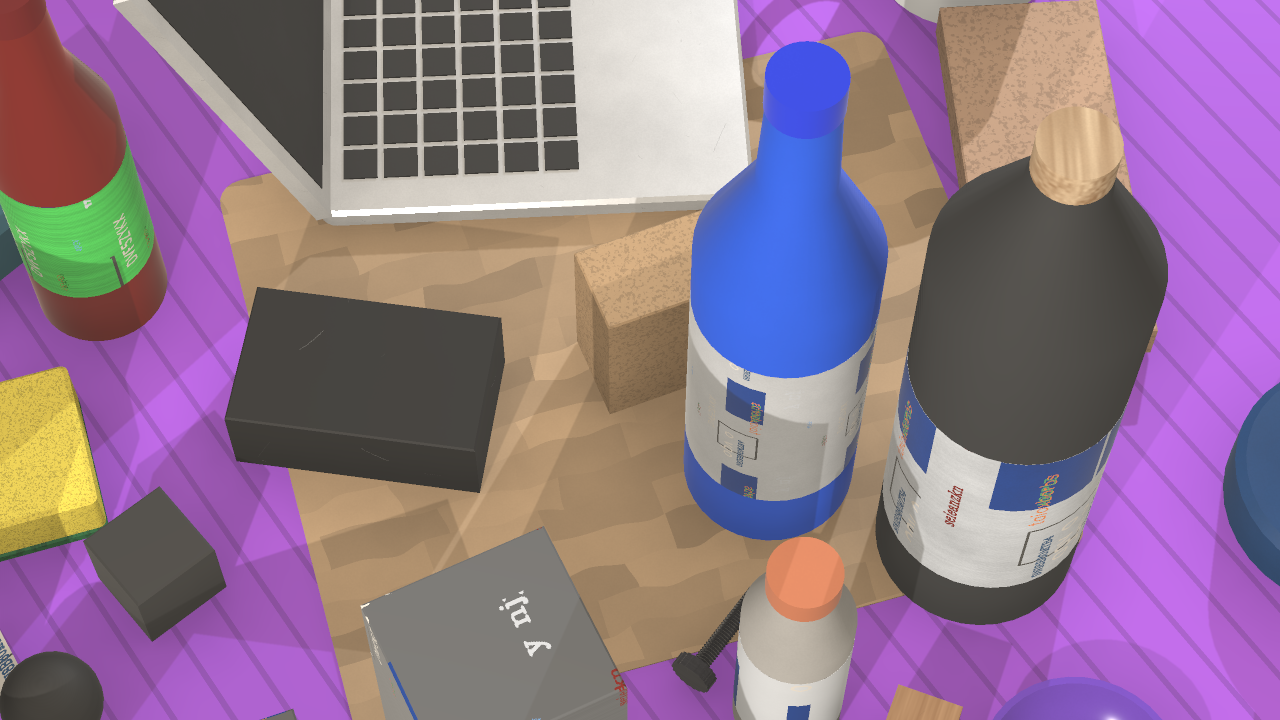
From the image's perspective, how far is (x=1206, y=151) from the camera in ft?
4.156

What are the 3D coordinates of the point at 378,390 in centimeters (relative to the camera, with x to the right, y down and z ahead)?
(-11.4, 1.3, 115.3)

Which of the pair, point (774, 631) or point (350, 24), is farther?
point (350, 24)

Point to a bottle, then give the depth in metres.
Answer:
(1018, 374), 0.951 metres

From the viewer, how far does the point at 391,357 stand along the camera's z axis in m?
1.161

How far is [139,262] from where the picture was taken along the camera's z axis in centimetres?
118.1

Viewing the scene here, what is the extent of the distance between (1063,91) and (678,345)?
0.240 m

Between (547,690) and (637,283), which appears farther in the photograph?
(637,283)

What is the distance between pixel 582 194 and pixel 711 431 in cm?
18.4

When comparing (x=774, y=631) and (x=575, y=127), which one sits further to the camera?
(x=575, y=127)

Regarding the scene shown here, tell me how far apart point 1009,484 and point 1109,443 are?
1.74 inches

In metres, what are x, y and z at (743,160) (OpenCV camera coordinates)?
(0.049, -0.094, 1.248)

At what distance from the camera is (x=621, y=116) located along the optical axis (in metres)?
1.260

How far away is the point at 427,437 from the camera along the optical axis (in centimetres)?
114.2

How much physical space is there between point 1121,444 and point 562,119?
0.304 metres

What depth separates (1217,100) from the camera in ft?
4.203

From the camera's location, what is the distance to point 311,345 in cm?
116.4

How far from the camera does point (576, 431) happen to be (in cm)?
119.1
